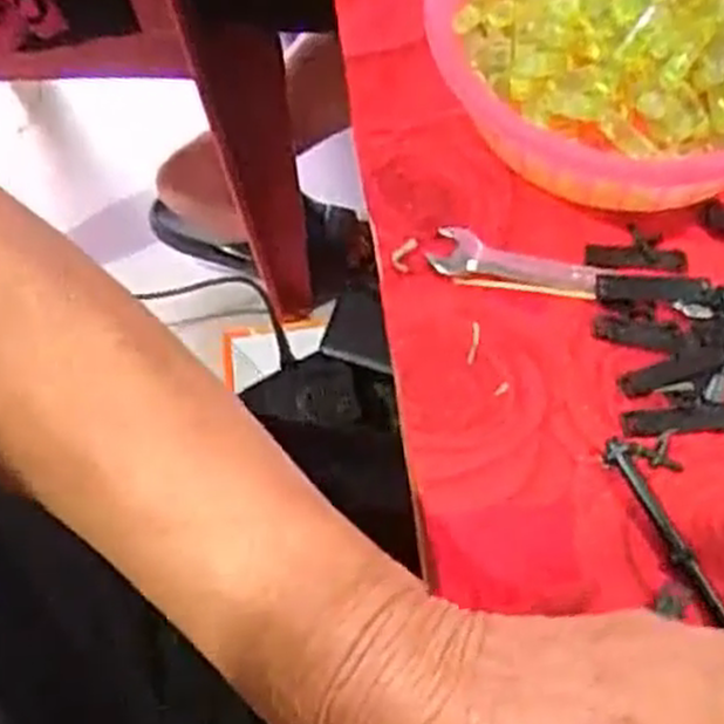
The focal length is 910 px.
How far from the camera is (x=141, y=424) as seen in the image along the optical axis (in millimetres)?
230

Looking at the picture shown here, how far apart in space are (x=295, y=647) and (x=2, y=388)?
9.7 cm

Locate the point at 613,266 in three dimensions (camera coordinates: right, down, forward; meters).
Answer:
(0.103, -0.039, 0.367)

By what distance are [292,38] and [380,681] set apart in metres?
0.620

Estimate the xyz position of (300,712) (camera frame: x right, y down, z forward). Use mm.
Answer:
(-14, 82, 206)

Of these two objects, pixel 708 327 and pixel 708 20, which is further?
pixel 708 20

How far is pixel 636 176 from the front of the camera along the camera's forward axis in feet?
1.118

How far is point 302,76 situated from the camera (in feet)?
2.534

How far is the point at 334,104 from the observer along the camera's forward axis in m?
0.803

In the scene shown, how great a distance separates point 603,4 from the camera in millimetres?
392

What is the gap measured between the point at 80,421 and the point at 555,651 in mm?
128

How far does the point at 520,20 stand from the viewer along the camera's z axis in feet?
1.296

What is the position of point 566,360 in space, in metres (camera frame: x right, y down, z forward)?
(0.080, 0.000, 0.347)

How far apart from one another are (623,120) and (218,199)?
1.699 ft

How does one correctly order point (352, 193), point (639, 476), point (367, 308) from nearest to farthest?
point (639, 476)
point (367, 308)
point (352, 193)

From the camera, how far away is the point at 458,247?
1.229 ft

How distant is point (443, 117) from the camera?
408mm

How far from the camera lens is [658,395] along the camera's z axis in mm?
339

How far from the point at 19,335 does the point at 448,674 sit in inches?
5.35

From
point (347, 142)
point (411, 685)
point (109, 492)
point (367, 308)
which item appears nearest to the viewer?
point (411, 685)

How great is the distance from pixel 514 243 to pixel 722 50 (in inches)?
4.84

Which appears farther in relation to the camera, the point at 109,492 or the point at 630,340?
the point at 630,340
